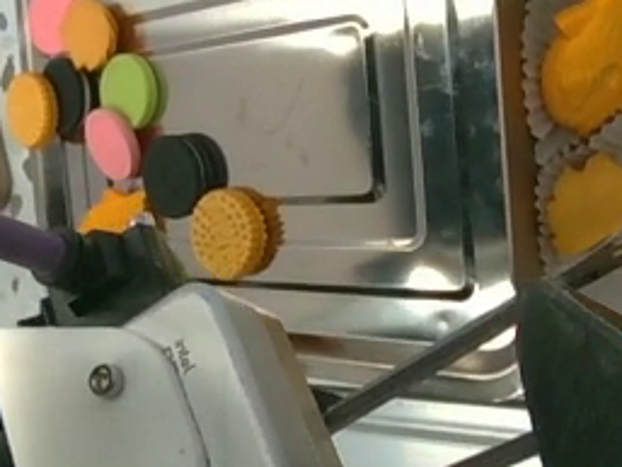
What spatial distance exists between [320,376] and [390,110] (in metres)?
0.139

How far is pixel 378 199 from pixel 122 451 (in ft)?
1.024

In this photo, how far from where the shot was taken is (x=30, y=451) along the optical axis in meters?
0.151

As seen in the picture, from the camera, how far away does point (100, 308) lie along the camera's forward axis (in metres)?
0.158

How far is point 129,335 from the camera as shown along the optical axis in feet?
0.492

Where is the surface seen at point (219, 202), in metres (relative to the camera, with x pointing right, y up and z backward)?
(-0.049, 0.017, -0.498)

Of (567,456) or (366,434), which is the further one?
(366,434)

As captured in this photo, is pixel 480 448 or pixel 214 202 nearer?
pixel 480 448

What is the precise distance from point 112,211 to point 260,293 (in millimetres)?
110

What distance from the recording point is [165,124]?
0.533 meters

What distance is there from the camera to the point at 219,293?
0.154m

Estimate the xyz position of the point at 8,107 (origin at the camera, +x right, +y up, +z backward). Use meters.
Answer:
(-0.191, 0.079, -0.587)

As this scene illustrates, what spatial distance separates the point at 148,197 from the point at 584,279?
254mm

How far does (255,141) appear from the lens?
49.2 cm

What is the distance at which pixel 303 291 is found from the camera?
1.592ft

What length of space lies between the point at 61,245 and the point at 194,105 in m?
0.369

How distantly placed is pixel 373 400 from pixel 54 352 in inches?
6.76

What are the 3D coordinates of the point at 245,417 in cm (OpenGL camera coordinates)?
(-1.0, -2.7, -14.3)

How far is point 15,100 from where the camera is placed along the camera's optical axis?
22.88 inches

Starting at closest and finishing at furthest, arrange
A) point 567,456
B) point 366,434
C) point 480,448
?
point 567,456 < point 480,448 < point 366,434

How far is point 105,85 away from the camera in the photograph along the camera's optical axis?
21.47 inches

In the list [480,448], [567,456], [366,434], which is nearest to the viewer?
[567,456]
